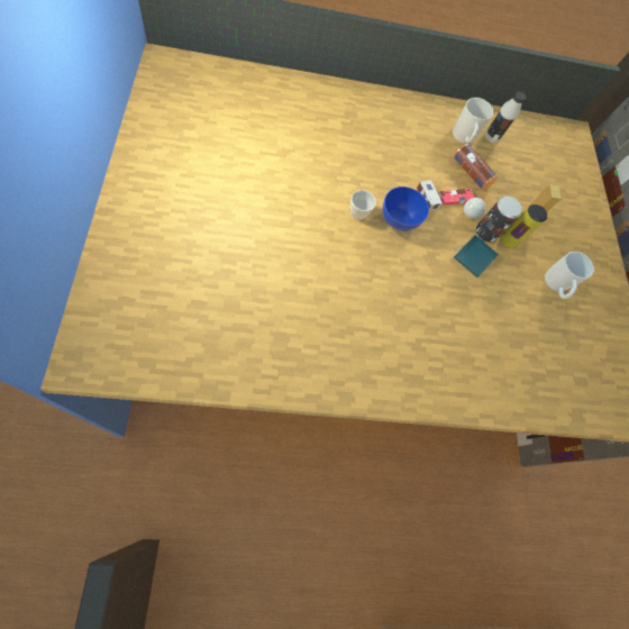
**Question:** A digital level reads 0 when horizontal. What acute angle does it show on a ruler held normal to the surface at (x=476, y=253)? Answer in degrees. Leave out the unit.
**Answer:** 90

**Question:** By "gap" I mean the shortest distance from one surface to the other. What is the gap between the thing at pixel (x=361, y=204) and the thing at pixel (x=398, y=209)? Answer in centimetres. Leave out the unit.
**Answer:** 2.0

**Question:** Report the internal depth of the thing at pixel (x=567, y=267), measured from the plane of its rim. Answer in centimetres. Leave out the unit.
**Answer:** 8.0

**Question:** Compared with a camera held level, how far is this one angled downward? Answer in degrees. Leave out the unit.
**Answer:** 66

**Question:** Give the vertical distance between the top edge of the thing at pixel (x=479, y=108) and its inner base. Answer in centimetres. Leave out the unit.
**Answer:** 9.4

